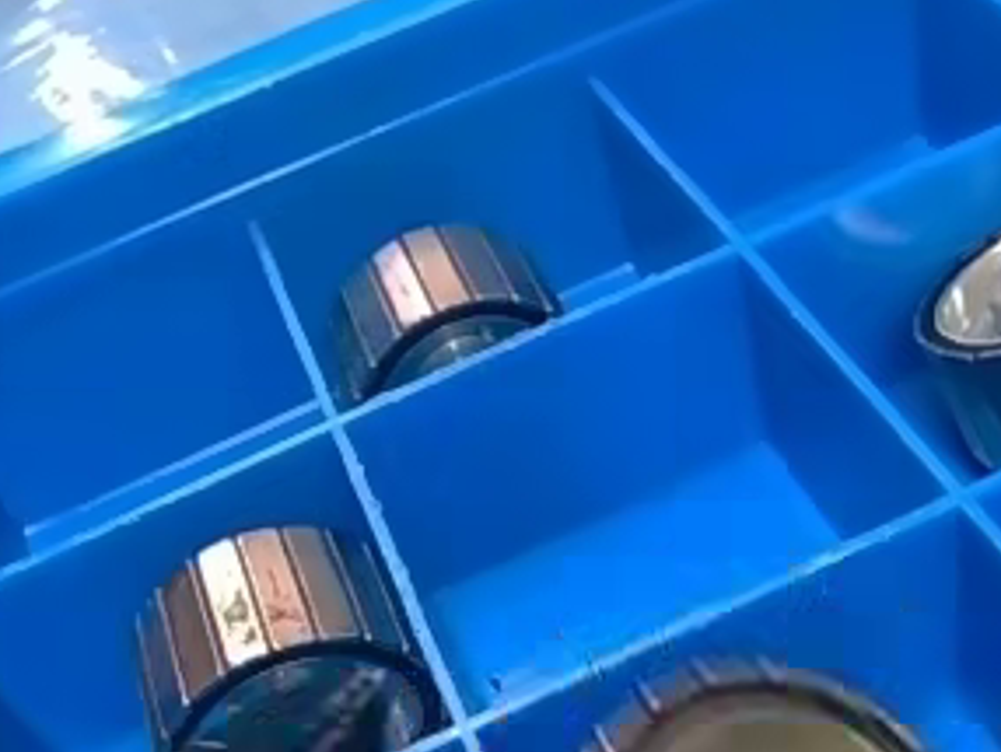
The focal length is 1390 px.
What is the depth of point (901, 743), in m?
0.11
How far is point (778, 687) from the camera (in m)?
0.11
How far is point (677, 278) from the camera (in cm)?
17.4
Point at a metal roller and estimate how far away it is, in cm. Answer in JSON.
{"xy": [278, 610], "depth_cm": 15.6}
